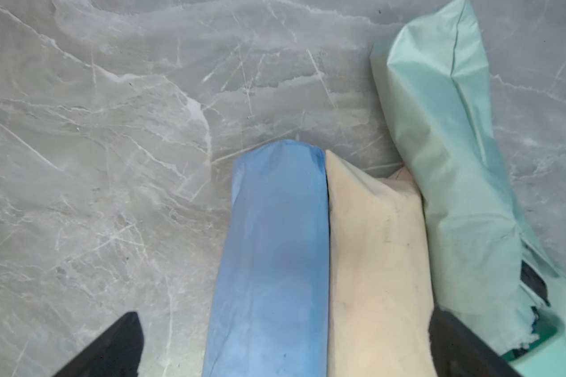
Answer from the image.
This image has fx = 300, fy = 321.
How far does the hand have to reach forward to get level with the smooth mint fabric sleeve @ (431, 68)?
129 millimetres
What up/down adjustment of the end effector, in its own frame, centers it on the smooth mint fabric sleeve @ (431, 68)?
up by 52 millimetres
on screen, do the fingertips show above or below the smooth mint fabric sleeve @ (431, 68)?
below
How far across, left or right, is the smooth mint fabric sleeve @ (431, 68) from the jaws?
right by 88 millimetres
